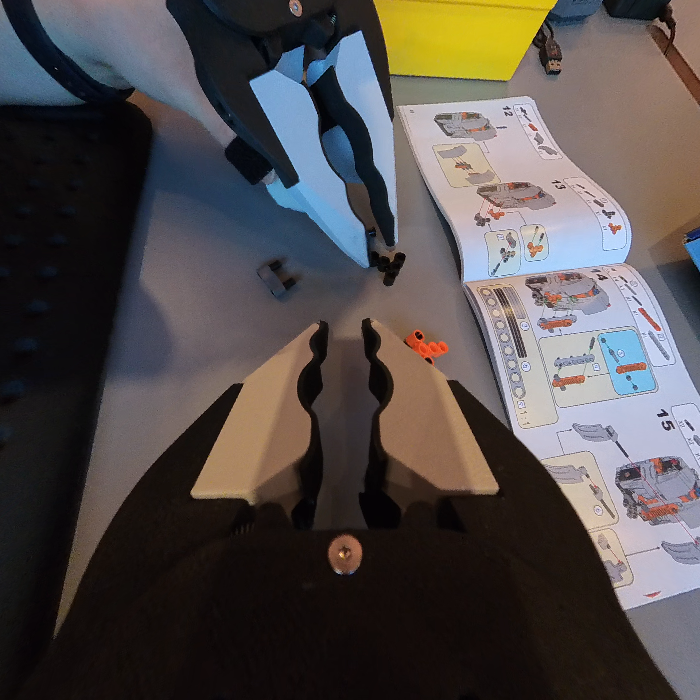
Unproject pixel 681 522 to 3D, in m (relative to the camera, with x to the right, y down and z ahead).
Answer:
(0.175, 0.091, 0.155)

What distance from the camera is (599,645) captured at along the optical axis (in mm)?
42

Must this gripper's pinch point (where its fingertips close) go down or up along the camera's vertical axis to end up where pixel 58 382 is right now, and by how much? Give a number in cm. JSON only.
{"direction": "down", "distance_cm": 2.9}

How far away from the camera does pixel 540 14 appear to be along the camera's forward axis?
231 mm

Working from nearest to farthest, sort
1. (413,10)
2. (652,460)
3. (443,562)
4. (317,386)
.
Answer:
(443,562) → (317,386) → (652,460) → (413,10)

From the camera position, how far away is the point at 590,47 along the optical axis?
0.307 metres

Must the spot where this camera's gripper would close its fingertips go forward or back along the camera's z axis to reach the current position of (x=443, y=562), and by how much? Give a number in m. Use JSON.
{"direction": "back", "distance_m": 0.104}

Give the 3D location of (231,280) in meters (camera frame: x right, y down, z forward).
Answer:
(-0.077, -0.045, 0.190)

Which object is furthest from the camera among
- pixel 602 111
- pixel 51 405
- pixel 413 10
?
pixel 602 111

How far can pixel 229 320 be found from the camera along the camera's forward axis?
0.181 meters

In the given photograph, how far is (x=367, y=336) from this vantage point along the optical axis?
128mm

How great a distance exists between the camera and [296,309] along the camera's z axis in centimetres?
18.6

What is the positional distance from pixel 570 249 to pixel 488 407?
0.127m

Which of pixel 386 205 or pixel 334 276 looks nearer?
pixel 386 205

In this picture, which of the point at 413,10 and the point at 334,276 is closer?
the point at 334,276

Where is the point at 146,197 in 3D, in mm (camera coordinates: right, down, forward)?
(-144, -107, 207)

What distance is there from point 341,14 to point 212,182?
130 mm

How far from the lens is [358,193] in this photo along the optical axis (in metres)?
0.222

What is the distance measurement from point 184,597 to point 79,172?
0.252 metres

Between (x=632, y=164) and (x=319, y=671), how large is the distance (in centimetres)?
38.1

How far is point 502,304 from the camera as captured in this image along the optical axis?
185 millimetres

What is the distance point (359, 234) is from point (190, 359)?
122mm

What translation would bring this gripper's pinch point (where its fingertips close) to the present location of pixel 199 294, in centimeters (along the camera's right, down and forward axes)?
(-9.3, -2.2, 3.2)

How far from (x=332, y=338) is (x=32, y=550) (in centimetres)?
16.4

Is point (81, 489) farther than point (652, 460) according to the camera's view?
No

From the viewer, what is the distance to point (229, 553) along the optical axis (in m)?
0.050

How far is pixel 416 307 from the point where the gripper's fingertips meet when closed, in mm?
61
